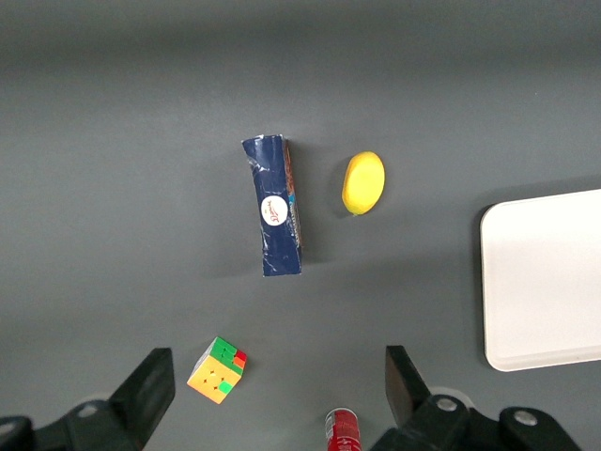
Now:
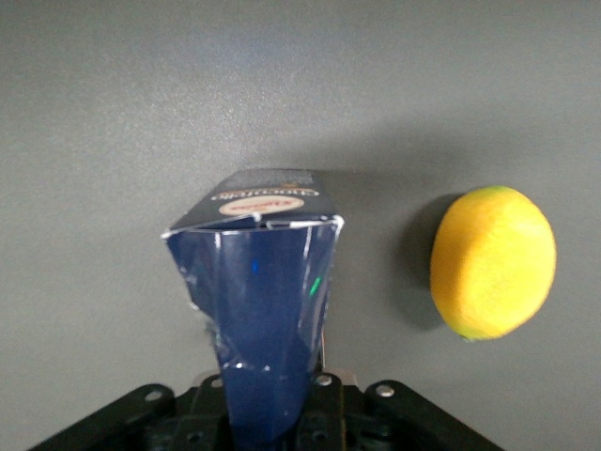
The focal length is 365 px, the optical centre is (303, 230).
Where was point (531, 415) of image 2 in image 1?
out of view
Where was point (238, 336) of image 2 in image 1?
moved
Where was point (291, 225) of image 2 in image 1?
moved
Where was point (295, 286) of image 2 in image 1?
moved
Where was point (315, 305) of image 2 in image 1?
moved
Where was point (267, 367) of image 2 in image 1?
moved
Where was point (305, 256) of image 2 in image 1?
moved
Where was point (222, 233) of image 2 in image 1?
moved
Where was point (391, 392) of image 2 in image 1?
on the gripper
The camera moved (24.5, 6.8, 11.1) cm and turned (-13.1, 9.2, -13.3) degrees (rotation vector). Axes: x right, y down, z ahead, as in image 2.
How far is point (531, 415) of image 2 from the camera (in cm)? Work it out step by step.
Match in image 1: out of view, so can't triangulate
Estimated depth ≈ 26.0 cm
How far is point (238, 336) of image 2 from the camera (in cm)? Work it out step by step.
Match in image 1: it moved, so can't triangulate
Estimated depth ≈ 8.5 cm
